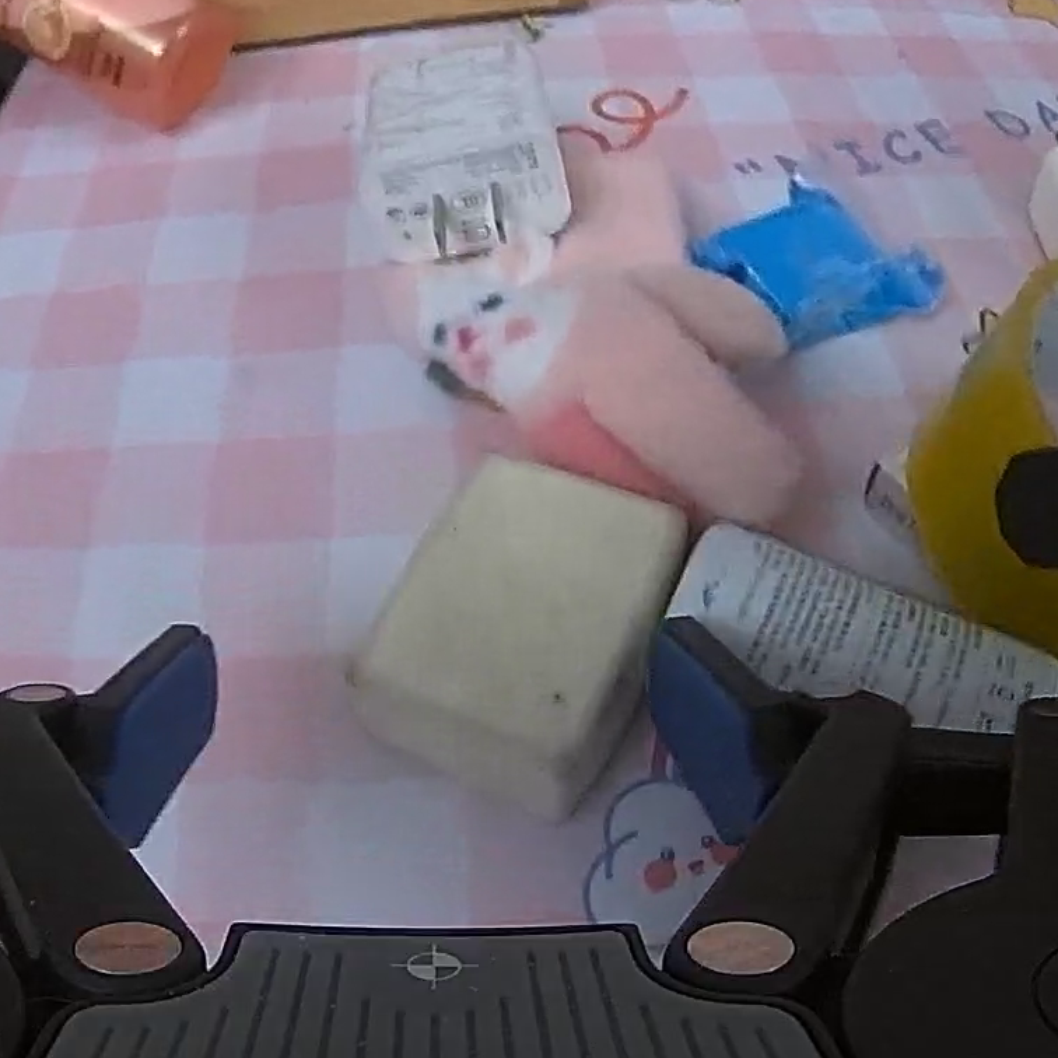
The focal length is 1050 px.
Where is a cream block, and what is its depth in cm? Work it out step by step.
Location: (519, 630)
Endpoints: (449, 776), (596, 482)
Span in the image = √((596 - 449)² + (776 - 482)²) = 329 px
Physical span ≈ 5.4 cm
Distance from the camera = focal length × physical span / span in the image = 1050 × 5.4 / 329 = 17.2 cm
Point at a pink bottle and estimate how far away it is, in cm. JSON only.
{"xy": [58, 14], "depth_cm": 26.9}
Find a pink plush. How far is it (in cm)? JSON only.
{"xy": [631, 378], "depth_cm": 17.8}
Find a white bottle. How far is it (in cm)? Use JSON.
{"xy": [841, 630], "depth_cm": 15.1}
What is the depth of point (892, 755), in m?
0.085
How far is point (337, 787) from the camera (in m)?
0.171
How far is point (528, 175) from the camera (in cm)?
21.2
